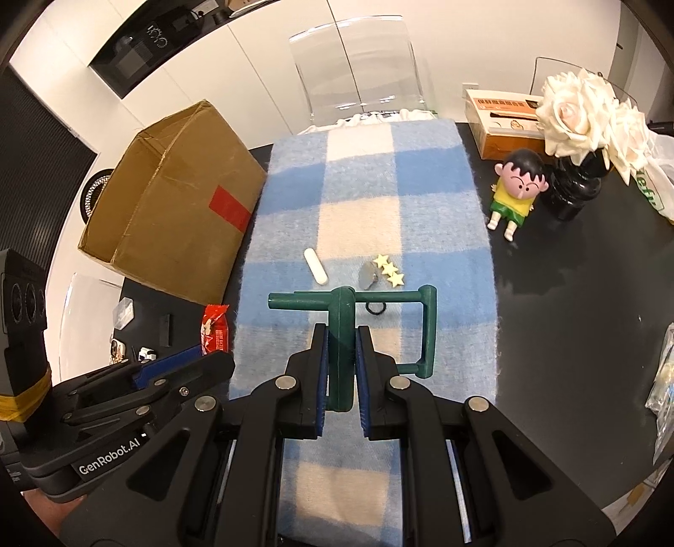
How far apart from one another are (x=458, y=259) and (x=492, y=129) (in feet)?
0.743

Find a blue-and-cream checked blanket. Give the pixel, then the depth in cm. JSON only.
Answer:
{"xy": [438, 189], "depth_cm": 37.8}

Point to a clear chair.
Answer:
(354,72)

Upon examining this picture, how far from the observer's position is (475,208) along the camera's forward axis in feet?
1.151

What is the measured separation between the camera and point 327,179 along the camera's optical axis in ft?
1.463

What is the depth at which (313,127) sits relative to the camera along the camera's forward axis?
0.903 meters

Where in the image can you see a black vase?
[570, 191]

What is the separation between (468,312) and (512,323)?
0.067 m

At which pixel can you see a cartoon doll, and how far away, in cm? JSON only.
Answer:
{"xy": [516, 194], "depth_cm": 28.5}

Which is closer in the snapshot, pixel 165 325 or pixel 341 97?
pixel 165 325

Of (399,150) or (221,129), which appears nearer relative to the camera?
(221,129)

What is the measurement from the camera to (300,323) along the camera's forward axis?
1.200ft

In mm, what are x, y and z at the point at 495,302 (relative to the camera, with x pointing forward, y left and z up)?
(299, -210, -48)

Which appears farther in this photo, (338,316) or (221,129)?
(221,129)

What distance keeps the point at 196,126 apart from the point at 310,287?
0.302 m

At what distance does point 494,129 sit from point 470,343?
0.332m

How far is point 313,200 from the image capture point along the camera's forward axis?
1.435 ft

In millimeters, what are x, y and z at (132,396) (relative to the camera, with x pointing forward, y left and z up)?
(81, 95, -60)

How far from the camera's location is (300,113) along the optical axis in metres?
1.186

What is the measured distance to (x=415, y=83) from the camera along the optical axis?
78.8 cm

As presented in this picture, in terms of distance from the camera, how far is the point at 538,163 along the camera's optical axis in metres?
0.242
